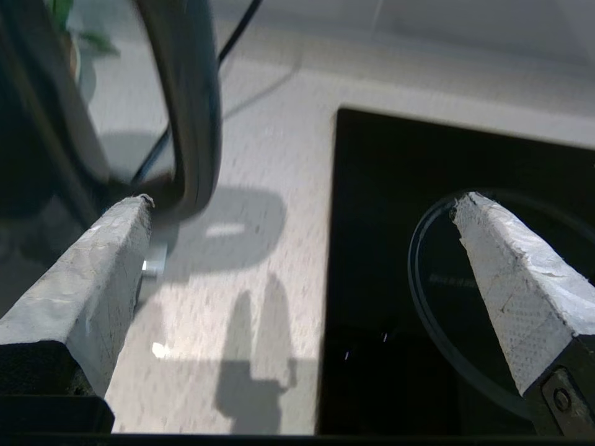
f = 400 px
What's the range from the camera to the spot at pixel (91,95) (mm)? 384 mm.
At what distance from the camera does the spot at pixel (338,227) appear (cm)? 32.7 cm.
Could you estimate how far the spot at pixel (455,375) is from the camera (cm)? 27.1 cm.
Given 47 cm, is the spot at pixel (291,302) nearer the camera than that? Yes.
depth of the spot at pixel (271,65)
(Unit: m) 0.423 m.
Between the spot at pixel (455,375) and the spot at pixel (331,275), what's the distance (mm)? 105 mm.
